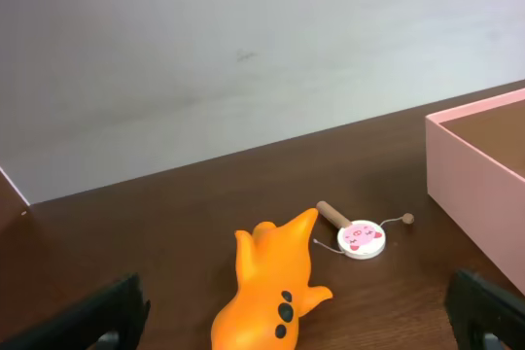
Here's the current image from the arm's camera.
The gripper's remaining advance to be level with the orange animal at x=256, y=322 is 3.0 inches.
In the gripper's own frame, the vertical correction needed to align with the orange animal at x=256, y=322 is 4.3 inches down.
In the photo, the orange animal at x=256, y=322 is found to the left of the gripper.
